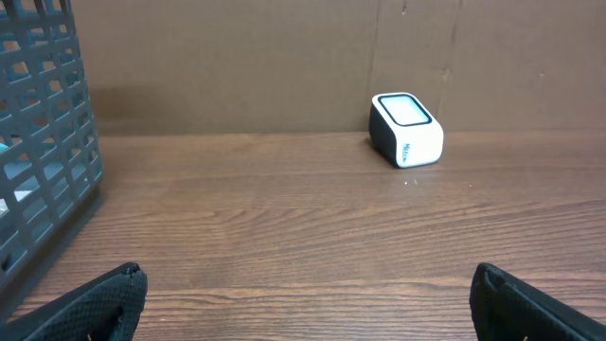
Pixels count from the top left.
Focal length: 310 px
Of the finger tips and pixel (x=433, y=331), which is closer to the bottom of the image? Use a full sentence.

Pixel (x=433, y=331) is nearer the bottom of the image than the finger tips.

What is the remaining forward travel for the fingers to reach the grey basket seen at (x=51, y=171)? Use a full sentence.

The approach depth from the fingertips to the grey basket is about 0.197 metres.

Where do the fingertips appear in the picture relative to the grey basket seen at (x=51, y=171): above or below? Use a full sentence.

The fingertips appear below the grey basket seen at (x=51, y=171) in the picture.

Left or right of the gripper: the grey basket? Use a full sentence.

With the gripper as reference, the grey basket sits to the left.

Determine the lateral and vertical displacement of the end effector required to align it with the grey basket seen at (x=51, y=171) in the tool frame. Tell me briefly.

Go 0.248 metres left and 0.060 metres down.

